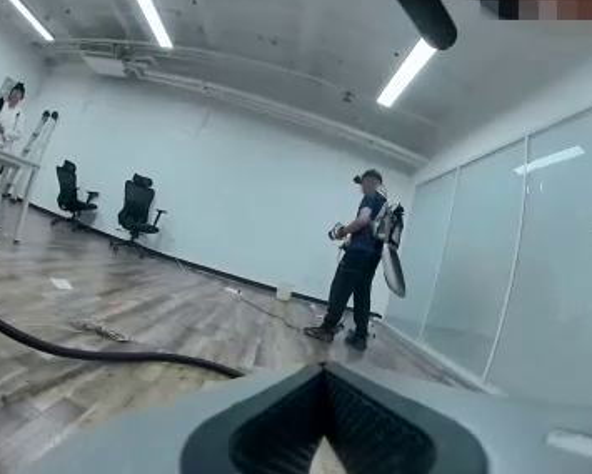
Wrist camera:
1. Let me know the depth of point (230, 196). (in feet) Round it.
13 ft.
2. Guess how far the hose @ (92, 351) is from the lens. (in feet) Round it.
3 ft.
3. the depth at point (407, 309), in feet? Round it.
11 ft.
4. Give me the depth of point (82, 176). (in feet) Round it.
12 ft.
5. Depth to point (389, 326), please. (in feet) Round it.
12 ft.
6. What's the z-distance of point (162, 182) from the camera, in feet? Round it.
13 ft.
